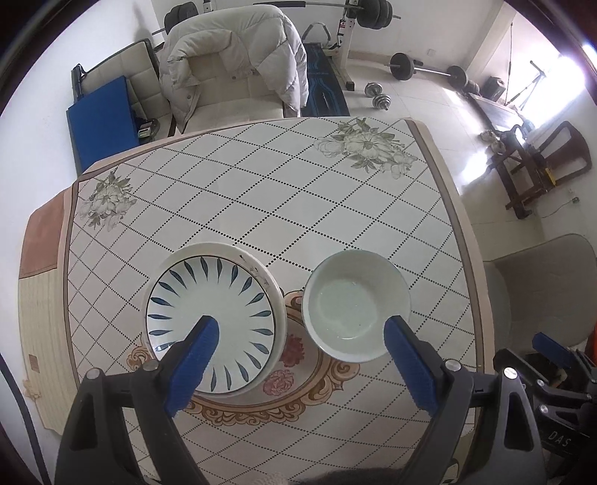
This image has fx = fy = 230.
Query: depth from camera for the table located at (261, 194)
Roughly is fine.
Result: 34 centimeters
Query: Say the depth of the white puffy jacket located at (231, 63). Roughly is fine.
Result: 60 centimeters
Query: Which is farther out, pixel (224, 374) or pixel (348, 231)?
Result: Pixel (348, 231)
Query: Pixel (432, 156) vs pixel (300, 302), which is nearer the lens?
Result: Pixel (300, 302)
